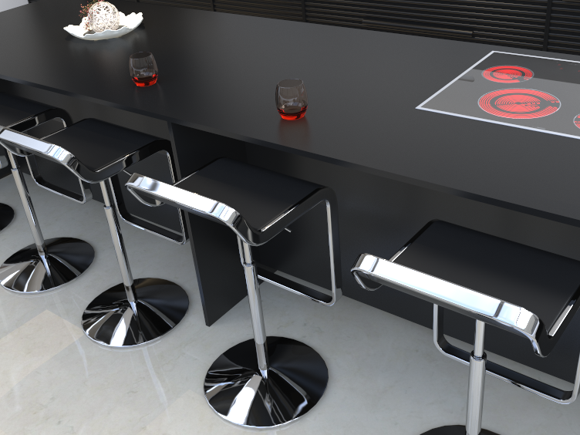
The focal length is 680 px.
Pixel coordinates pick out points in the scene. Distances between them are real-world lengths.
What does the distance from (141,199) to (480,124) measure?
96cm

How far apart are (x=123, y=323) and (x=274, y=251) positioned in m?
0.63

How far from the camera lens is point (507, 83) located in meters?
2.12

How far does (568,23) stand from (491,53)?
1073 mm

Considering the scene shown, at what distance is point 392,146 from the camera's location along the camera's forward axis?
1.82 m

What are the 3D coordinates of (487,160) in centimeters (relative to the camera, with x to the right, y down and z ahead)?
(49, -14, 171)

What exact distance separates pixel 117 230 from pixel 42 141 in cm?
52

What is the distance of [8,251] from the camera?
316 cm

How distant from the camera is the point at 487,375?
7.39 ft

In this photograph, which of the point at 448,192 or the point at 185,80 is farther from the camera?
the point at 185,80

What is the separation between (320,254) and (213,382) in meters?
0.59

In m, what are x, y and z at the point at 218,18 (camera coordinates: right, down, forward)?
(-0.32, -0.90, 3.08)

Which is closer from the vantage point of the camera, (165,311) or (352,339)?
(352,339)

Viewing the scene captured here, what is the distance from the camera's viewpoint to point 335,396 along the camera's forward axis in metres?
2.23

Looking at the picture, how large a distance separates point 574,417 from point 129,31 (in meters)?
2.30

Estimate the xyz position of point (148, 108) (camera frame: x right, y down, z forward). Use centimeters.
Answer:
(-46, -35, 221)

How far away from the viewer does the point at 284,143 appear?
6.23ft

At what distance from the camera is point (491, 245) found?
159cm

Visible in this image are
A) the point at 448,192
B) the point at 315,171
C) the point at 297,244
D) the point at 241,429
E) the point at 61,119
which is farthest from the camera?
the point at 61,119

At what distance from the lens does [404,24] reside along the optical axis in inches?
145

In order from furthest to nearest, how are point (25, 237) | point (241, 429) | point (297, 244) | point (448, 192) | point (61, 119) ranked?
point (25, 237) → point (61, 119) → point (297, 244) → point (241, 429) → point (448, 192)

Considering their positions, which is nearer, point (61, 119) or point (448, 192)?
point (448, 192)

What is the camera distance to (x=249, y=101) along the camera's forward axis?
219cm
